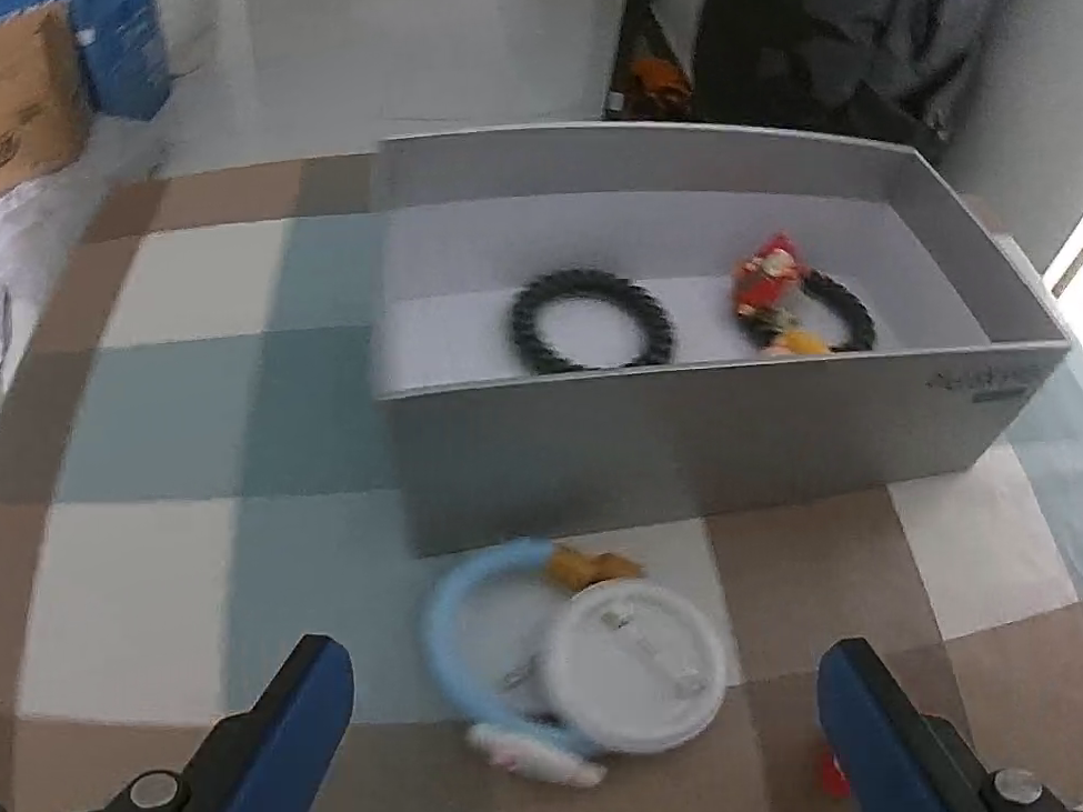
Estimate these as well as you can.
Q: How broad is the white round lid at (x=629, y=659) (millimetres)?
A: 41
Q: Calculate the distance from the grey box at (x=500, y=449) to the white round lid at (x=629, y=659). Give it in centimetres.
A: 5.5
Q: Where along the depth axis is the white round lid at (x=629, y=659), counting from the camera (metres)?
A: 0.148
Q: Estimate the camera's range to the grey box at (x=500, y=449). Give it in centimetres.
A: 13.6
